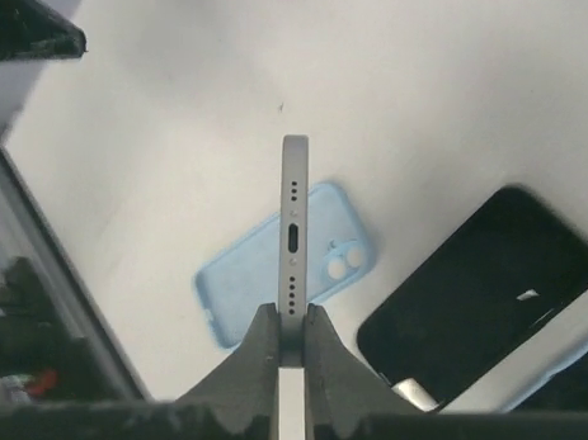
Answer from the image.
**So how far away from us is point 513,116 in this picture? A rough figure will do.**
Around 31 cm

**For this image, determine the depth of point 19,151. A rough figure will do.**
Around 60 cm

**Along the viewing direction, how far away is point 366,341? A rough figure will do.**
Around 33 cm

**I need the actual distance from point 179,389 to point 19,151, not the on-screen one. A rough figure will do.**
Around 37 cm

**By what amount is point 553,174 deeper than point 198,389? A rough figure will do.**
Around 21 cm

